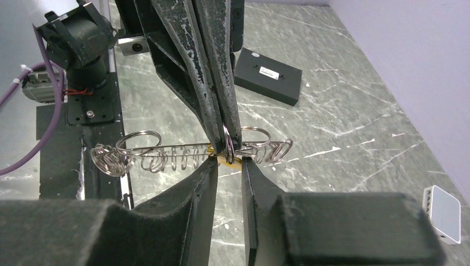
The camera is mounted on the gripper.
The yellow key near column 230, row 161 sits 2.4 cm from the gripper's fingertips.
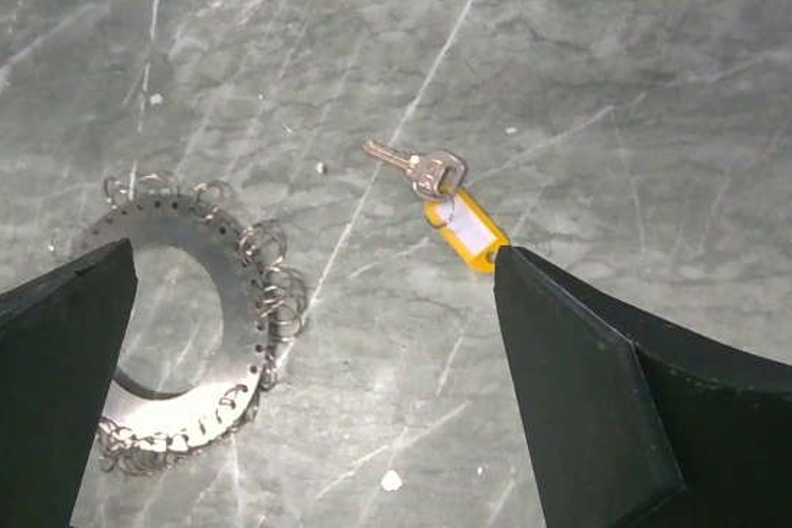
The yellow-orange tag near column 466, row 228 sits 16.8 cm from the gripper's fingertips.
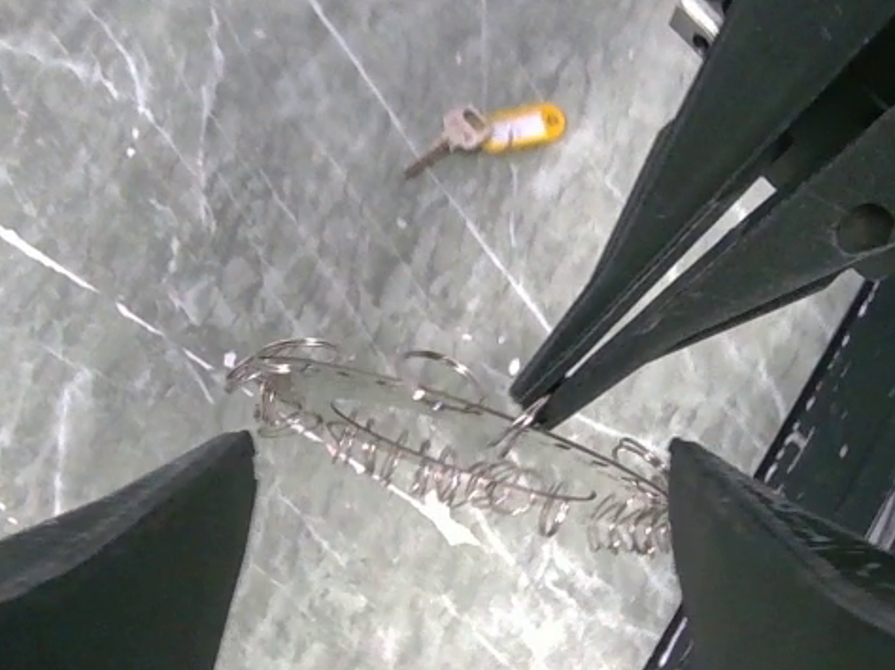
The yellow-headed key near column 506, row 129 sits 31.8 cm from the gripper's fingertips.
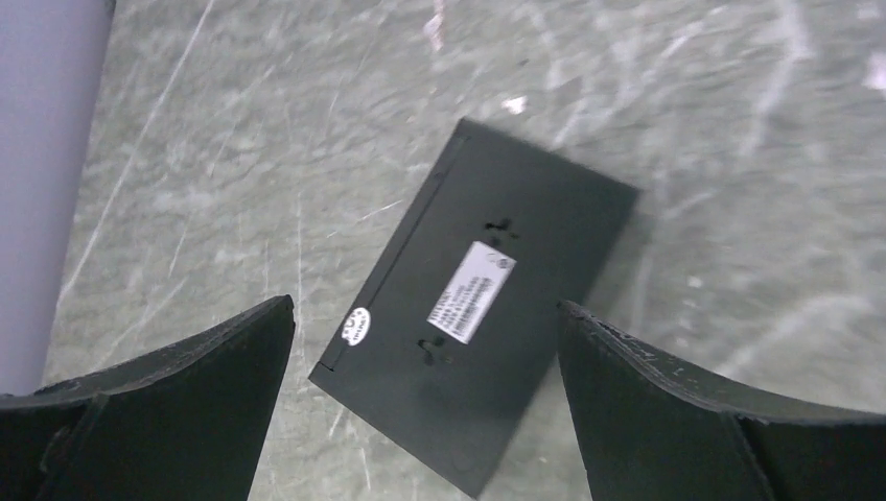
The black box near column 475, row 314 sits 6.8 cm from the gripper's fingertips.
